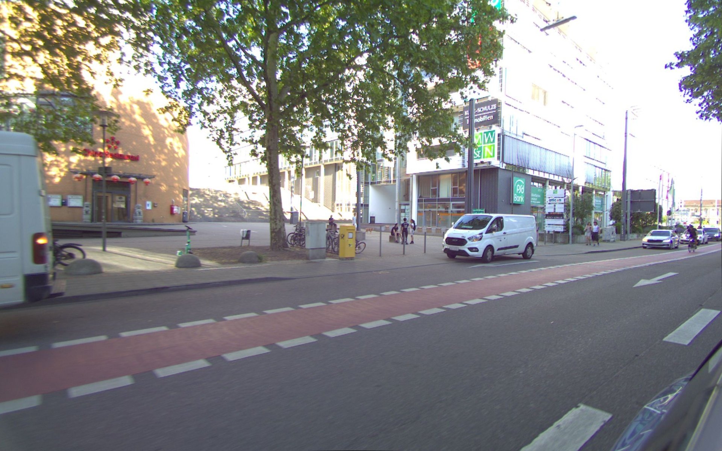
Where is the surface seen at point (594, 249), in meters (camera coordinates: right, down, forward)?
(14.99, 1.70, 23.49)

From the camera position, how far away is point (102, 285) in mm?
8070

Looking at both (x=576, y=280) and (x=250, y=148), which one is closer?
(x=576, y=280)

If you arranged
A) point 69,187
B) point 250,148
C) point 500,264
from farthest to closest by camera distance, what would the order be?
point 69,187 → point 250,148 → point 500,264

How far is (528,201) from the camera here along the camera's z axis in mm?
40027

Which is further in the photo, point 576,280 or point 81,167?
point 81,167

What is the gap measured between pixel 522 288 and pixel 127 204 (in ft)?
100

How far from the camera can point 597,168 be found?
176 feet

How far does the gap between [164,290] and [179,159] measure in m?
30.4

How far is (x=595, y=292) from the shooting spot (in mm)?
8326

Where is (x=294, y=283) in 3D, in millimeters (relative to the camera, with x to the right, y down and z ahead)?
(-1536, 1491, 9234)

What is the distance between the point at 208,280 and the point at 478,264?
9.37 meters

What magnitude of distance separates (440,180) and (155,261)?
112 ft

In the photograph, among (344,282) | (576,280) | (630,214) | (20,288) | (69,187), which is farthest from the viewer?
(630,214)

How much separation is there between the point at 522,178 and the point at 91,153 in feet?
126

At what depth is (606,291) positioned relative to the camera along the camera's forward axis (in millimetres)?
8516

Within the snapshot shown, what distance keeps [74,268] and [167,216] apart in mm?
25842

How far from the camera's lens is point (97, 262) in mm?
11623

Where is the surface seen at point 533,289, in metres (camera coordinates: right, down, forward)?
(4.10, 1.53, 8.67)

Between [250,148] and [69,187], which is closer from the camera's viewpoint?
[250,148]

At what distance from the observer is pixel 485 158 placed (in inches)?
1382

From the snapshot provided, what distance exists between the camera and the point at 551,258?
16.4 m

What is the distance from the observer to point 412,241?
77.6ft
